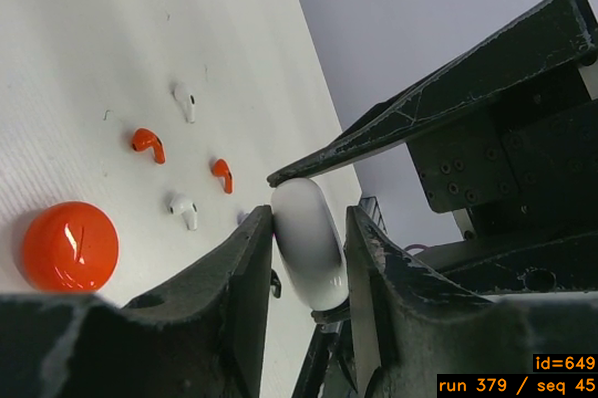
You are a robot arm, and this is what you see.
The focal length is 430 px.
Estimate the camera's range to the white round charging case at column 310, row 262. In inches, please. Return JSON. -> {"estimate_in": 5.5}
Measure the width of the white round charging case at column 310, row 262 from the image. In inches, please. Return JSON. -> {"estimate_in": 0.8}
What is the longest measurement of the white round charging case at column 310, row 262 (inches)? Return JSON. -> {"estimate_in": 1.8}
